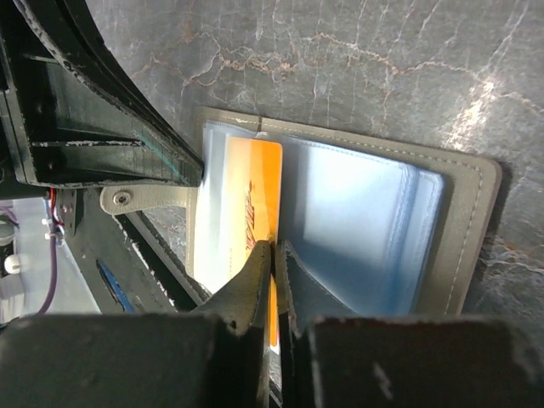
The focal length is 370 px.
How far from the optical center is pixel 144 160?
0.616 ft

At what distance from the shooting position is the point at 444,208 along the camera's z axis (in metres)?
0.112

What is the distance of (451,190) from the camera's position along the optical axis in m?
0.111

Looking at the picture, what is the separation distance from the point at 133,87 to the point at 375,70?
119mm

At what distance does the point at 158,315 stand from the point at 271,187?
0.413 ft

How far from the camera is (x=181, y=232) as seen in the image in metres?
0.241

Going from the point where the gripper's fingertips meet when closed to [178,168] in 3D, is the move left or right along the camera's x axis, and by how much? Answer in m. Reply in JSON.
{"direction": "left", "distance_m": 0.050}

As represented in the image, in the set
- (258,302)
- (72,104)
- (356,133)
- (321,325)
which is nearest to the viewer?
(321,325)

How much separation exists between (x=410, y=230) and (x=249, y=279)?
0.055 meters

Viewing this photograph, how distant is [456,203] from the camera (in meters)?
0.111

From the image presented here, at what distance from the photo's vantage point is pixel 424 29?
0.113 meters

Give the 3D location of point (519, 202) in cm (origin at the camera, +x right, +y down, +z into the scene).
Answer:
(6.8, 0.0, 9.9)

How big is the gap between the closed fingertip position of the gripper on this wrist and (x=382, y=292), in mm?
45

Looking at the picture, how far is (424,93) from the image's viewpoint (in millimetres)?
115

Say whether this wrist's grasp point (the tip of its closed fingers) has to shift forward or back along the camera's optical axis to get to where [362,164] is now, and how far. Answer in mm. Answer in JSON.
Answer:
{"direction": "back", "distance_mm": 21}

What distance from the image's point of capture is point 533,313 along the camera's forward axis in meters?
0.099

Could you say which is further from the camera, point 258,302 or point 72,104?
point 72,104

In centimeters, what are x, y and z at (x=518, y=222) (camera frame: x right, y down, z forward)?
(6.8, 0.5, 9.9)

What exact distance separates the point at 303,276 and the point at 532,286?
2.48 inches

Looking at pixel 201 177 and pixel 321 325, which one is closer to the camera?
pixel 321 325

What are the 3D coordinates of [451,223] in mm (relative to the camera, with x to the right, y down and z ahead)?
(56, 6, 112)

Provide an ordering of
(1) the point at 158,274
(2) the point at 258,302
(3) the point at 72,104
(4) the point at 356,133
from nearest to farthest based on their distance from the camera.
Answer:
(2) the point at 258,302, (4) the point at 356,133, (3) the point at 72,104, (1) the point at 158,274

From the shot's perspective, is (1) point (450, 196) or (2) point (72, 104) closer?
(1) point (450, 196)

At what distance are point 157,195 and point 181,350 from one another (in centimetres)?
18.9

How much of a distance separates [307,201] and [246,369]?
4.03 inches

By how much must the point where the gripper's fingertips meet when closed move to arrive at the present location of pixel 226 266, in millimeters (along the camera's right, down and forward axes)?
(-26, 16, 50)

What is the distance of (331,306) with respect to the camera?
0.267 feet
